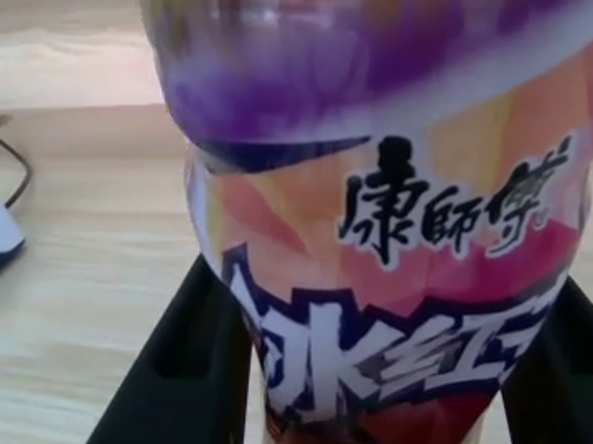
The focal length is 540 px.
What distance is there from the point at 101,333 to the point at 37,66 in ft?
1.502

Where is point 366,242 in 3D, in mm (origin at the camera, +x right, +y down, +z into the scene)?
(8, 2, 64)

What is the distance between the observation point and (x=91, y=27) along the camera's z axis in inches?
23.85

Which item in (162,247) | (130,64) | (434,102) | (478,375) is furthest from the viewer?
(130,64)

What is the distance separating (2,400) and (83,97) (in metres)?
0.452

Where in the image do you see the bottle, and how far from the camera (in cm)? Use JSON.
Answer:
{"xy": [406, 235], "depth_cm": 6.3}

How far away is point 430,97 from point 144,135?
553 mm

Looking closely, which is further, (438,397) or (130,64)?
(130,64)

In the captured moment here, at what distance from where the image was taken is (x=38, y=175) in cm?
54.8

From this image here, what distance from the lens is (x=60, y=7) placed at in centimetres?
60.6

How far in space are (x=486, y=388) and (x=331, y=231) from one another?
3.9 centimetres

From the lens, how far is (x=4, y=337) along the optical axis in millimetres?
355

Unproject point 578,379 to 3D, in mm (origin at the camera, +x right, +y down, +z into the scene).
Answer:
(42, 23, 76)

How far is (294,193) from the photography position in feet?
0.205

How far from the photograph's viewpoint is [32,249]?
0.439 meters

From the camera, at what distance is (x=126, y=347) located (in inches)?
12.83

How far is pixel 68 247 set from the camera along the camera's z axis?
43.0cm

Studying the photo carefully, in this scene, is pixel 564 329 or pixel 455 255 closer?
pixel 455 255
